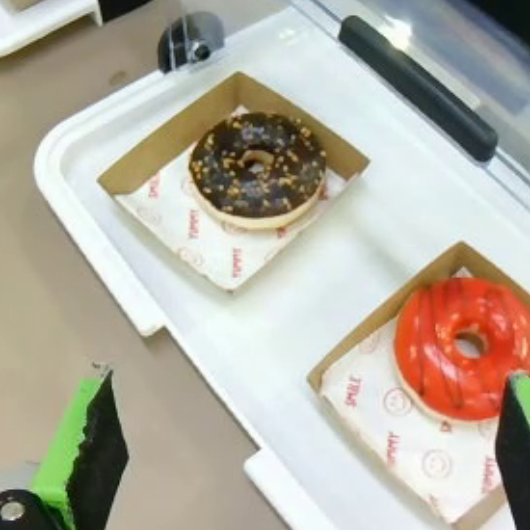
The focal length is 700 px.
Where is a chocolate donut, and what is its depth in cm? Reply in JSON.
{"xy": [259, 164], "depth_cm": 47.9}
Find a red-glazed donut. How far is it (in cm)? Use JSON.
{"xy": [459, 386], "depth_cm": 38.6}
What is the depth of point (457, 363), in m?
0.392
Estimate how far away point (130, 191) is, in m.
0.485
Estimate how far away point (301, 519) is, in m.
0.356
